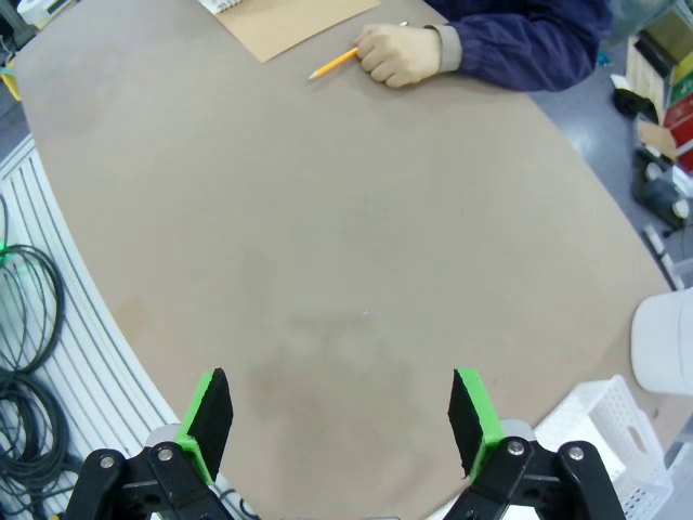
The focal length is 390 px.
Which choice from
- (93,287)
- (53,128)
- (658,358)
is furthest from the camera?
(93,287)

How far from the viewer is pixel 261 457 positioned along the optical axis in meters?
0.37

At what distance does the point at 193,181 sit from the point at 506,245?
36.7 centimetres

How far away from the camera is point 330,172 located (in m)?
0.43

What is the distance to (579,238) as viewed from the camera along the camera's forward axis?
0.44 m

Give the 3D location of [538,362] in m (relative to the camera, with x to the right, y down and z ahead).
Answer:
(0.218, 0.105, 0.406)

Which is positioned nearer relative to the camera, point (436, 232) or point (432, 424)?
point (432, 424)

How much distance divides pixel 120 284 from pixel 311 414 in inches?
10.11

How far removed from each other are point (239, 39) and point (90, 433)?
62.7 centimetres

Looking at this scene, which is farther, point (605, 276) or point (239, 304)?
point (605, 276)

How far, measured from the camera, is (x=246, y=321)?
398 millimetres

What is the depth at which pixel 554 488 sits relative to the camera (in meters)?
0.08

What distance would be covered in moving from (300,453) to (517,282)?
11.89 inches

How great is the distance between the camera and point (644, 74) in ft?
4.99

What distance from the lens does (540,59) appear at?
42.7cm

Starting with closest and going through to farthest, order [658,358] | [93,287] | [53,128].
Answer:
1. [658,358]
2. [53,128]
3. [93,287]

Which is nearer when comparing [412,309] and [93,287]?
[412,309]

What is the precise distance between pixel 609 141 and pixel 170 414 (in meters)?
1.93

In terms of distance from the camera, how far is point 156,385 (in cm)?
38.0

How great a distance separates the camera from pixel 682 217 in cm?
136.4

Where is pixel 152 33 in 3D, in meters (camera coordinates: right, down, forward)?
(-0.293, -0.355, 0.463)

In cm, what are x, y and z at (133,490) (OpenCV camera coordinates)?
(-5.5, 5.6, 8.0)

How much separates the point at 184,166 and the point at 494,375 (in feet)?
1.39
